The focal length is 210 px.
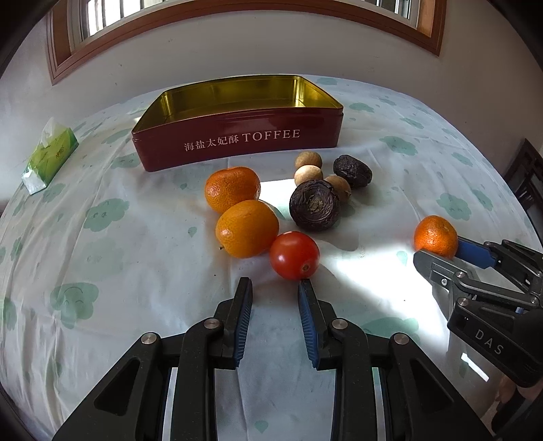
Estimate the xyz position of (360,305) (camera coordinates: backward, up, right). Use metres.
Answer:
(-0.122, -0.049, 0.057)

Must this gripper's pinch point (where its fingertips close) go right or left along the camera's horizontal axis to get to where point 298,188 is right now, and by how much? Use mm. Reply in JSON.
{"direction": "right", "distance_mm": 19}

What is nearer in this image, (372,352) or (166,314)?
(372,352)

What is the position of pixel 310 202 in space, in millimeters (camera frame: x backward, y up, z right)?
(-146, 19, 26)

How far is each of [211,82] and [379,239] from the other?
0.335 metres

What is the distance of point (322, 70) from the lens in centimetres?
53.2

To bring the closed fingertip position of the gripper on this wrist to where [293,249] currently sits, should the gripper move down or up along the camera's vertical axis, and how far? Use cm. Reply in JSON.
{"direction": "up", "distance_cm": 2.4}

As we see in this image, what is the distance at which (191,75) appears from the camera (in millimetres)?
497

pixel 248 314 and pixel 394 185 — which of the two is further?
pixel 394 185

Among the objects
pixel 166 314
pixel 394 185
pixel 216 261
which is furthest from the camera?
pixel 394 185

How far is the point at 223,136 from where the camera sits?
189mm

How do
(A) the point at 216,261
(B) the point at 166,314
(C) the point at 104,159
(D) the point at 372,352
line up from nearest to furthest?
(D) the point at 372,352, (B) the point at 166,314, (A) the point at 216,261, (C) the point at 104,159

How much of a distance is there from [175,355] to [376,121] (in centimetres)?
39.6

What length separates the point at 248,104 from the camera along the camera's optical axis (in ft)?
1.000

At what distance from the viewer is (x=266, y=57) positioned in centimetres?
48.9

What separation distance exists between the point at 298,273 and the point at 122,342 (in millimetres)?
128

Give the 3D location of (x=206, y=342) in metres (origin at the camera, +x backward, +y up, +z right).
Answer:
(-0.066, -0.042, -0.025)

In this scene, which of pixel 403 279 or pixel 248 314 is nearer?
pixel 248 314

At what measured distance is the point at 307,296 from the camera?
0.329 feet

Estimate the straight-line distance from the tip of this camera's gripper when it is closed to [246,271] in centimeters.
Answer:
2.0

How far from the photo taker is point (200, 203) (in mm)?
170

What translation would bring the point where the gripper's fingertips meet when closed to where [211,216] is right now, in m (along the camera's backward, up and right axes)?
(-0.031, 0.045, -0.049)

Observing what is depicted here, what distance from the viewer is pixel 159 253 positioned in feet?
0.460

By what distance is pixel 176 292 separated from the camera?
12.3cm

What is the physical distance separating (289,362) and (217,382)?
4.3 centimetres

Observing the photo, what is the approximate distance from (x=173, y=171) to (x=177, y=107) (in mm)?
181

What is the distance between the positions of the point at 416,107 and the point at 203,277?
662 millimetres
